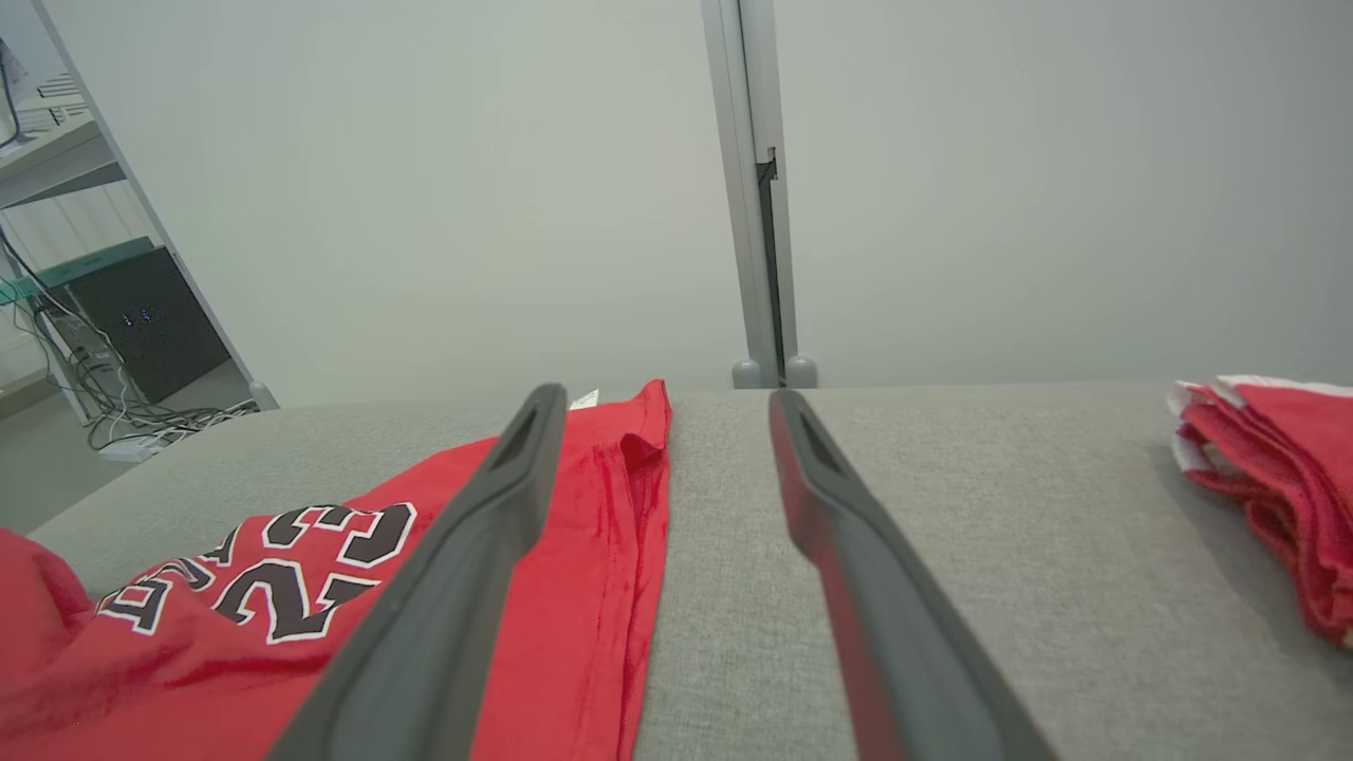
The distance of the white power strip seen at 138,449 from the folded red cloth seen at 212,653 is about 176.8 cm.
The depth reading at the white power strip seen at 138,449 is 139.0 cm.
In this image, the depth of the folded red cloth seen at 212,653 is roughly 21.1 cm.
